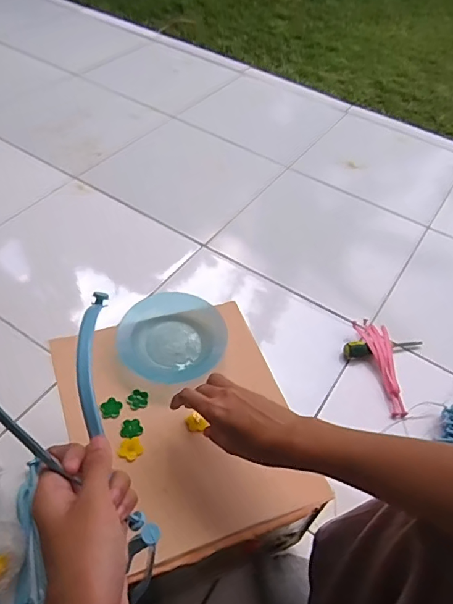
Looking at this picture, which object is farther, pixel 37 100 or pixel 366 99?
pixel 366 99

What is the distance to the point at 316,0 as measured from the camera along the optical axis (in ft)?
8.14

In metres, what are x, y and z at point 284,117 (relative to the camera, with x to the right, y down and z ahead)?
(0.186, -0.593, 1.510)

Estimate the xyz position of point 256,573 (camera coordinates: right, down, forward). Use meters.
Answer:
(0.039, 0.358, 0.618)

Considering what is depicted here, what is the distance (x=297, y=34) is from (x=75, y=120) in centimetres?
147.8

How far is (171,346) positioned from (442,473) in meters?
0.33

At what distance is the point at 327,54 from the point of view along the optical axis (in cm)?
215.5

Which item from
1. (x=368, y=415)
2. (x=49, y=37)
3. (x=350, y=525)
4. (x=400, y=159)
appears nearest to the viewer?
(x=350, y=525)

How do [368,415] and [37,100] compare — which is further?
[37,100]

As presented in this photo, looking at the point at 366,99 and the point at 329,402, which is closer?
the point at 329,402

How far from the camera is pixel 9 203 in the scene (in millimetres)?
1178

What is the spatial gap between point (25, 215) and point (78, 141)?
0.913 ft

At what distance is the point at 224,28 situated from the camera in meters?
2.22

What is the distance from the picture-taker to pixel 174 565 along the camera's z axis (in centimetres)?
42.5

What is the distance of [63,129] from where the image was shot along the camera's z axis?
123.9 cm

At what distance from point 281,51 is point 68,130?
51.51 inches

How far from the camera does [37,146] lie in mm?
1208

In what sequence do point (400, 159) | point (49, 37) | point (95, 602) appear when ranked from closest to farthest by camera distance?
point (95, 602) → point (400, 159) → point (49, 37)

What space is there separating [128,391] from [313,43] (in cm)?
220.3

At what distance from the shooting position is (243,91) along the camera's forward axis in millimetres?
1526

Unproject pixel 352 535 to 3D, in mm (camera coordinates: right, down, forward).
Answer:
(121, 224, 450)

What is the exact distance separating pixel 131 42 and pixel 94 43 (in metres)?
0.14

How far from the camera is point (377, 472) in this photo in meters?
0.35
